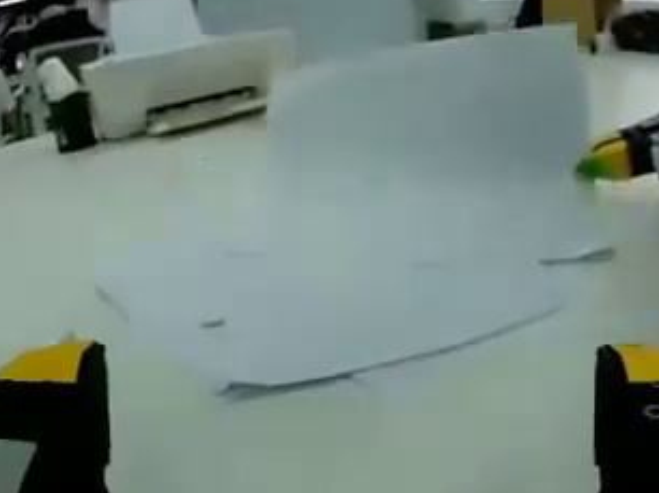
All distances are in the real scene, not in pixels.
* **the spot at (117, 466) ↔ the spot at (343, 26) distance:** 1392 millimeters
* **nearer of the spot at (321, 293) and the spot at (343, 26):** the spot at (321, 293)
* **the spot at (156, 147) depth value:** 678 millimeters
